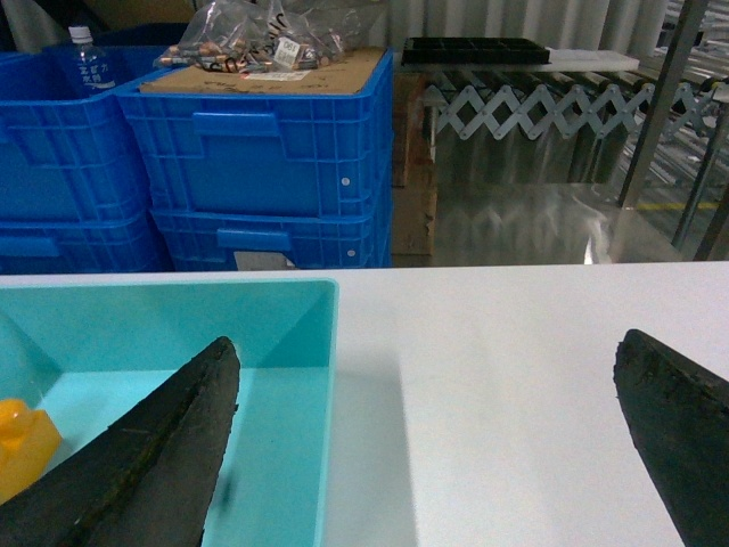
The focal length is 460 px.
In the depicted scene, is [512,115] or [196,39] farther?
[512,115]

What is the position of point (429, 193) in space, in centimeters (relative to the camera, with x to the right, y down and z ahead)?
(13.3, -21.3, 104.7)

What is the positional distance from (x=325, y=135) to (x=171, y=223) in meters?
0.26

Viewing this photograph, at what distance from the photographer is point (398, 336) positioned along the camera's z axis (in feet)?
1.59

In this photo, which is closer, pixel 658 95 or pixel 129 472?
pixel 129 472

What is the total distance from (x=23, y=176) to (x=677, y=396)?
0.72 meters

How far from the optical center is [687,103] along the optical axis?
141.2 cm

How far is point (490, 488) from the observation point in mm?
343

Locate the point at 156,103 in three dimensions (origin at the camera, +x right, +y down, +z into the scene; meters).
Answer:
(-0.262, -0.223, 0.553)

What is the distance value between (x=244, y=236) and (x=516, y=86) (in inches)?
44.87

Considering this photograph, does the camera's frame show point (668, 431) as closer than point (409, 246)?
Yes

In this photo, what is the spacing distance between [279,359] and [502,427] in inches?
8.29

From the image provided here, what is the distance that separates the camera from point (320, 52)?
29.36 inches

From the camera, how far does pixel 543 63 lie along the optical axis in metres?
1.45

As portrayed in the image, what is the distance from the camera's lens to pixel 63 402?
41.3 centimetres

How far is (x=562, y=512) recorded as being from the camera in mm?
327

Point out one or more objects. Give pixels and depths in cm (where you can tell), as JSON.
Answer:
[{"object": "accordion conveyor", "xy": [547, 107], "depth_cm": 140.7}, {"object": "shelf", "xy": [684, 68]}]

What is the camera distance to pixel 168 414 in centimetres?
7.4
